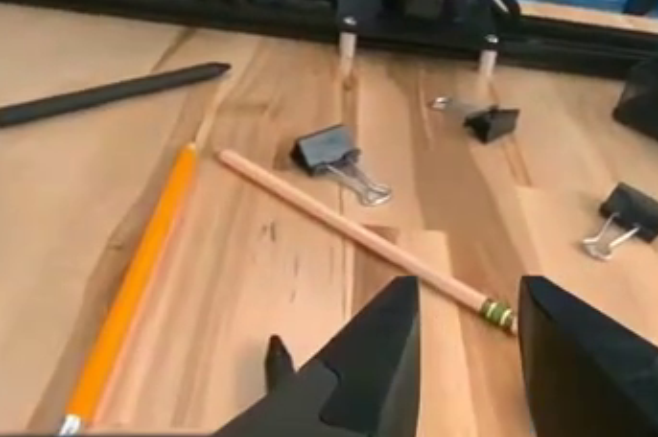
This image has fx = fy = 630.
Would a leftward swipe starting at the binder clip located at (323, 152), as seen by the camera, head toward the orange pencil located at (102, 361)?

yes

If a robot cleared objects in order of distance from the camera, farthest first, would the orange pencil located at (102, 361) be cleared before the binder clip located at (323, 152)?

no

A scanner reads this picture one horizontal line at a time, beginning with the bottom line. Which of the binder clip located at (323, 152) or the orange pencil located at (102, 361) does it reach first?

the orange pencil

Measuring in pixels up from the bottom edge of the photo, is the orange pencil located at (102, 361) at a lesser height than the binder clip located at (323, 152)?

yes

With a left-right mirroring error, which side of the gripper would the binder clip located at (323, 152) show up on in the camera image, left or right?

right

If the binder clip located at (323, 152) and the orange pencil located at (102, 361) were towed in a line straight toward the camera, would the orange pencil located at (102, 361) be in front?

yes

